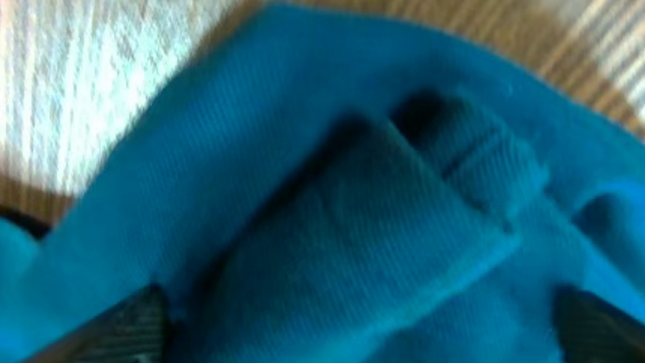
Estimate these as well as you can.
Q1. How much should the hand move in the plane at right angles to the fingers to point right at the blue fabric at (357, 190)? Report lengths in cm. Return JSON. Positive means right and up.
A1. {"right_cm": -0.3, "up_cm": 3.0}

